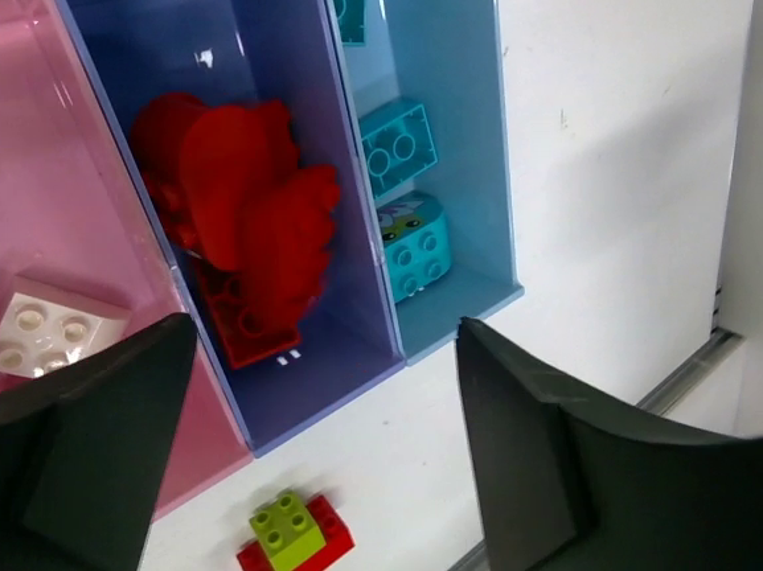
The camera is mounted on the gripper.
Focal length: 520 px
Relative to the red lego at pixel (253, 561), is steering to the left a move away from or toward it? -> toward
Would the red lego at pixel (253, 561) appear on the right or left if this photo were shown mirrored? -> right
